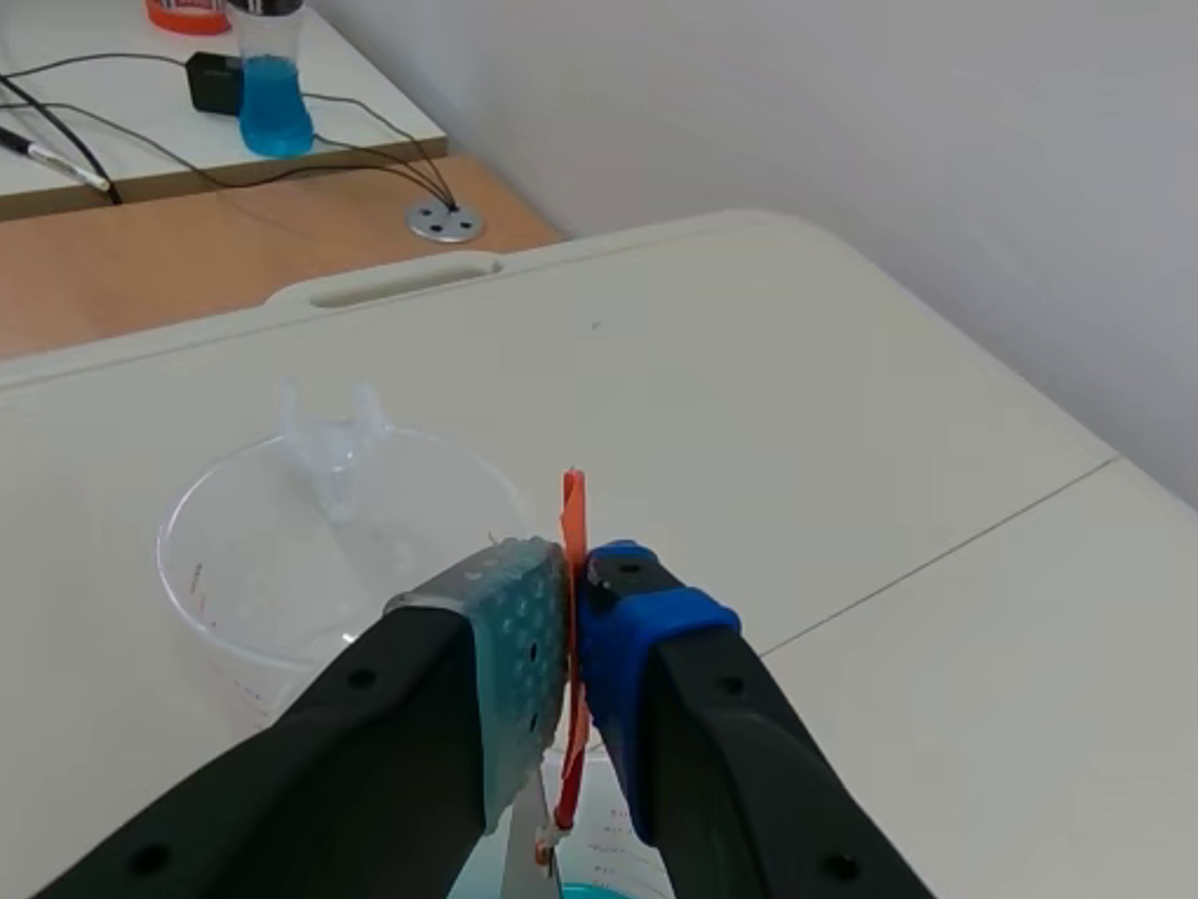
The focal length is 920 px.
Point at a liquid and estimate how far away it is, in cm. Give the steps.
Pixel: (276, 116)
Endpoints: (243, 106), (304, 106)
Span in pixels = 304 - 243 = 61 px
True span ≈ 5.8 cm
Depth = focal length · true span / span in pixels = 920 · 5.8 / 61 = 87.5 cm
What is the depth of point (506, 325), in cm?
46.0
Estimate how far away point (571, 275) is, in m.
0.498
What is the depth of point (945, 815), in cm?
32.8
